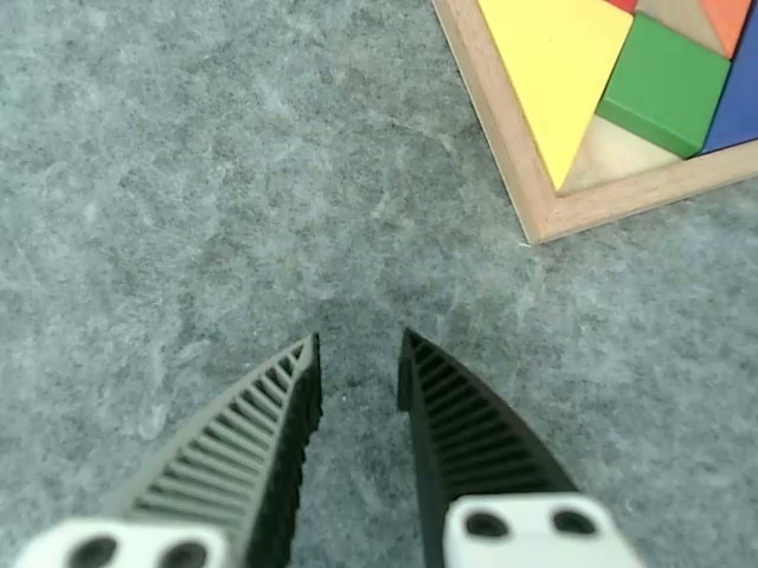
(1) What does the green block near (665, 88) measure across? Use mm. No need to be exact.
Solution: 34
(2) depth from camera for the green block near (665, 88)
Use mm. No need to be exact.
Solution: 171
